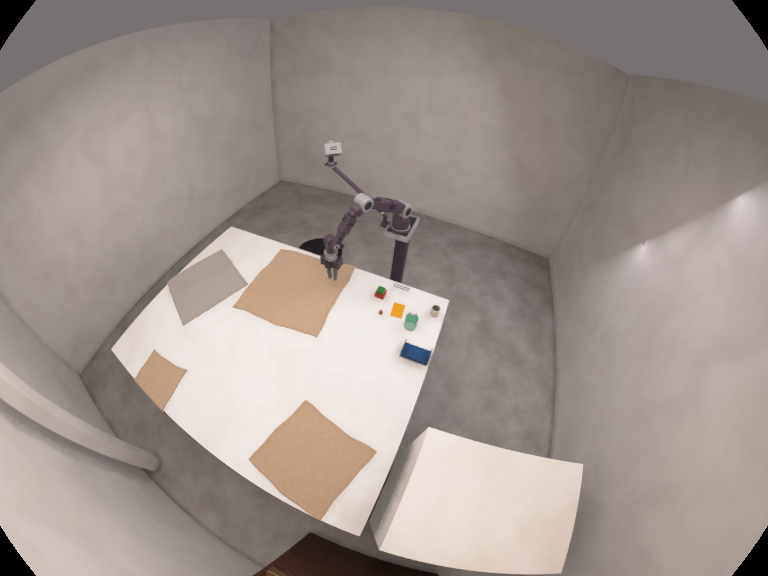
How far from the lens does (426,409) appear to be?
1.824 metres

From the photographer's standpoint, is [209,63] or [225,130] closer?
[209,63]

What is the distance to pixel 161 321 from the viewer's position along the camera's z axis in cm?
124.5

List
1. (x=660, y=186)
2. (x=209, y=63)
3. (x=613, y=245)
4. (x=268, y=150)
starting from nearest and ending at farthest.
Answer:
(x=660, y=186)
(x=613, y=245)
(x=209, y=63)
(x=268, y=150)

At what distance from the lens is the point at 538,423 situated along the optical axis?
1.747 meters

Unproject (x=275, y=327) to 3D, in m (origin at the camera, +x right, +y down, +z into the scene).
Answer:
(-0.565, 0.206, 1.331)

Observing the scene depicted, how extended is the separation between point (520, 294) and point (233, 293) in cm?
268.1

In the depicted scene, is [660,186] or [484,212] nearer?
[660,186]

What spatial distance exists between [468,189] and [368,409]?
2.829 m

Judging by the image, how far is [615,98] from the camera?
1.555 meters

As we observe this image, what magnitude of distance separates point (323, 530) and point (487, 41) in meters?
4.229

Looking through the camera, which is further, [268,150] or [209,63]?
[268,150]

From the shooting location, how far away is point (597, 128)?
1882 millimetres

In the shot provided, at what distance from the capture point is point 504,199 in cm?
294.9

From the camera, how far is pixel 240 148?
2.894 meters

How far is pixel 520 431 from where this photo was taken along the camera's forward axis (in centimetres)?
170.9

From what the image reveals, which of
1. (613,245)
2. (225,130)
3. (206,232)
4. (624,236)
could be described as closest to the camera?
(624,236)

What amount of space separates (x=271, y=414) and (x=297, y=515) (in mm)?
901

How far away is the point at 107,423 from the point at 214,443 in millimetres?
1757

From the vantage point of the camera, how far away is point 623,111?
1.506 m

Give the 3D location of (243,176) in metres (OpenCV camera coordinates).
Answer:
(-1.924, -1.527, 3.173)

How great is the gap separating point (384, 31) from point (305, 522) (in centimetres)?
433.9

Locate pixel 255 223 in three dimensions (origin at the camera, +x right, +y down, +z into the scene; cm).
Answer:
(-164.0, -82.3, 314.6)
